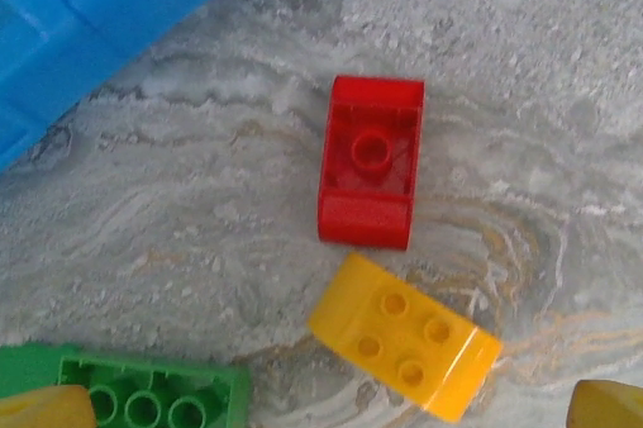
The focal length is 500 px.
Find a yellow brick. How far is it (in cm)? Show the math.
Position in the image: (405, 355)
Endpoints: (328, 288), (480, 387)
Span in pixels = √((480 - 328)² + (387 - 288)²) = 181 px
Actual span ≈ 6.0 cm
Distance from the camera = focal length · actual span / span in pixels = 500 · 6.0 / 181 = 16.6 cm
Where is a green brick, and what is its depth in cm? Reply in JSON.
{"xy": [151, 412], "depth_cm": 17.2}
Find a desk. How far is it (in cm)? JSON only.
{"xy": [567, 148], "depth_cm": 18.0}
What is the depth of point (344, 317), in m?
0.167
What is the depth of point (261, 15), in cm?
20.3
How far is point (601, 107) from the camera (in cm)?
18.0
